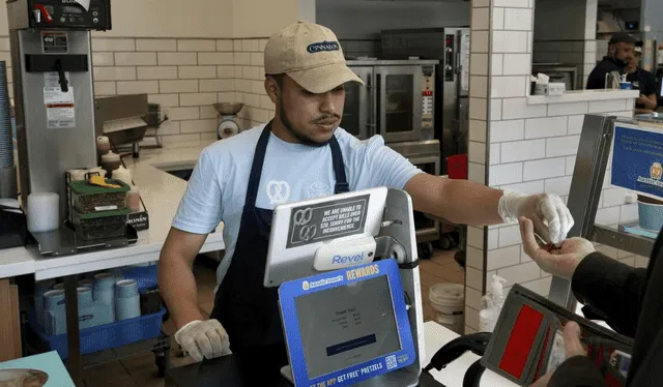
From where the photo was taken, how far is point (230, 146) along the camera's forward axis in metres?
2.00

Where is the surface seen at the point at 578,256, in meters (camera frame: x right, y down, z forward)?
(0.54, 0.14, 1.56)

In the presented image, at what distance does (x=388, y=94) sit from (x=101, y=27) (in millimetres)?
3064

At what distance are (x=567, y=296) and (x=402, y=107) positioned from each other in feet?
10.9

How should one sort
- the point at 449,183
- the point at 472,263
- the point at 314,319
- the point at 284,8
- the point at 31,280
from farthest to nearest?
the point at 284,8
the point at 472,263
the point at 31,280
the point at 449,183
the point at 314,319

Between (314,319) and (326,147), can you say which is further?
(326,147)

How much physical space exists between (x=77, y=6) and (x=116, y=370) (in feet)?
6.73

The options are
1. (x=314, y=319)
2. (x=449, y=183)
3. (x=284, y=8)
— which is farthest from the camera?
(x=284, y=8)

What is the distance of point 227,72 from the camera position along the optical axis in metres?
5.89

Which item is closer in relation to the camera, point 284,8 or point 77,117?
point 77,117

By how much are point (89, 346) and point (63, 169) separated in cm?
81

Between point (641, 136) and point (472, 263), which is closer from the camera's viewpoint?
point (641, 136)

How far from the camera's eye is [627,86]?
14.5 feet

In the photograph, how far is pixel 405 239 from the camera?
4.88ft

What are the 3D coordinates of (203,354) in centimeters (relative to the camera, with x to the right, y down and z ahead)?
(-29, 36, 158)

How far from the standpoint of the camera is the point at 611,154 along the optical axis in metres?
2.75

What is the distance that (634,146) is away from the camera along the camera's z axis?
238cm

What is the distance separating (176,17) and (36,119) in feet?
8.56

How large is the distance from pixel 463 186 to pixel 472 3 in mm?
1825

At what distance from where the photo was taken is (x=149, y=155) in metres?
5.19

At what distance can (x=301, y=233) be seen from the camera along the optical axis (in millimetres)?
1424

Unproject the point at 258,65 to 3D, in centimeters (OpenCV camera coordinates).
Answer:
(-56, -98, 546)

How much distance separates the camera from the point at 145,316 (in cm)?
324
